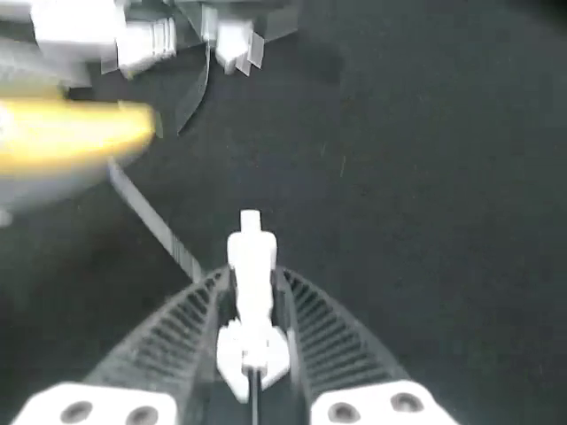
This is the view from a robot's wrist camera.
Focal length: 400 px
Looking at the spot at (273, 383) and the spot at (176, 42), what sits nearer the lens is the spot at (273, 383).
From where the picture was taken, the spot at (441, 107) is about 27.0cm away.
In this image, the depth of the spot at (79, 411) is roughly 7.2cm.
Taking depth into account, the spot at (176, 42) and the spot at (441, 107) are 18.1cm apart.
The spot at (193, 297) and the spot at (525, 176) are 24.0cm apart.
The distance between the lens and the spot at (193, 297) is 10.4cm.
